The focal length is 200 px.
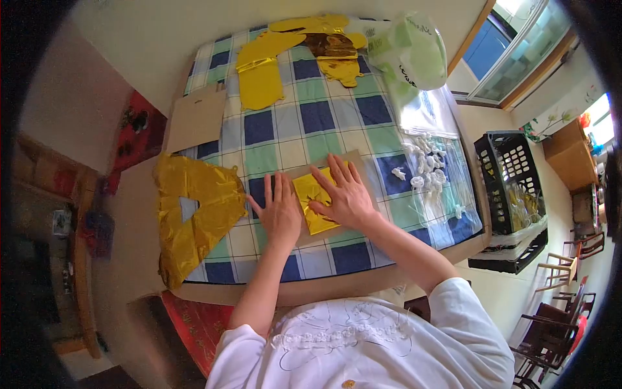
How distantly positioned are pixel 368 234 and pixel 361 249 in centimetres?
4.9

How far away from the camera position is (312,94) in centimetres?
47.3

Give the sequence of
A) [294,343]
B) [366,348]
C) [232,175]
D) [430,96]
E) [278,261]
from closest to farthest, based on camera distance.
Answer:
[366,348], [294,343], [278,261], [232,175], [430,96]

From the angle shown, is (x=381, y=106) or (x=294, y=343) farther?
(x=381, y=106)

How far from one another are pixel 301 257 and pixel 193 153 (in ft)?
1.257

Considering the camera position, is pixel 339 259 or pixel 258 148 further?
pixel 258 148

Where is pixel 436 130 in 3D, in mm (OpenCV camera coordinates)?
(329, -169, 452)

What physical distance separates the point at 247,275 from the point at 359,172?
1.089ft

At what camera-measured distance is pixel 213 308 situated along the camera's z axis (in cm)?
57.5

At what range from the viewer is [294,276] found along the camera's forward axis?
0.385 m

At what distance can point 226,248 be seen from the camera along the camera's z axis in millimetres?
397

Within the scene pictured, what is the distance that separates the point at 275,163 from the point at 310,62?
1.116ft

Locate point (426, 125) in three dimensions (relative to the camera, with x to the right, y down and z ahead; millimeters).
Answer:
(295, -180, 451)

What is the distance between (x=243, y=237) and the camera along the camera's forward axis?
0.403 meters

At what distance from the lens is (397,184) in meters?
0.422

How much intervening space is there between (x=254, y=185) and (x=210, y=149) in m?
0.166

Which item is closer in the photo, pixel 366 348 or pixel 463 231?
pixel 366 348

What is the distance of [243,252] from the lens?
0.396 meters

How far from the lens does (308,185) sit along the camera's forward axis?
0.421 metres

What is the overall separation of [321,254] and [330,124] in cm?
29.8

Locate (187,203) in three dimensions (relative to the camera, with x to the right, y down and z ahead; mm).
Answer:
(-321, 25, 425)

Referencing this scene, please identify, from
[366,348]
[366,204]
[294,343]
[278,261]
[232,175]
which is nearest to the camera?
[366,348]

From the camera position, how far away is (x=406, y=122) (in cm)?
44.6
